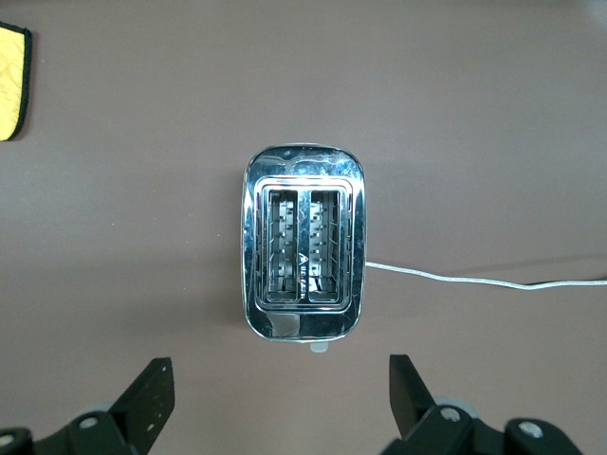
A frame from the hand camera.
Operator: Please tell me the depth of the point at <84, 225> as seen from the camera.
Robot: 0.615 m.
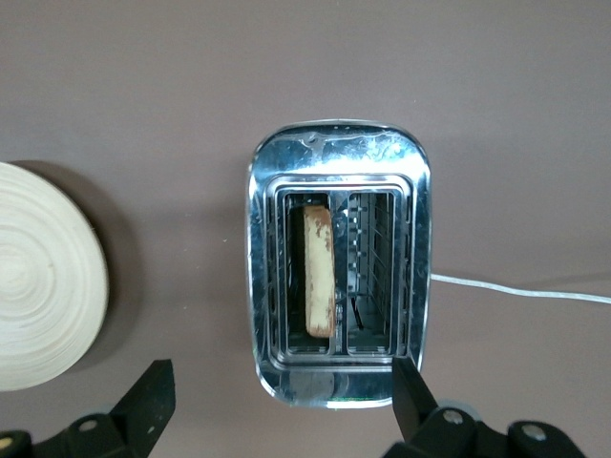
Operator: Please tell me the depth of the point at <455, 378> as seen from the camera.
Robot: 0.511 m.
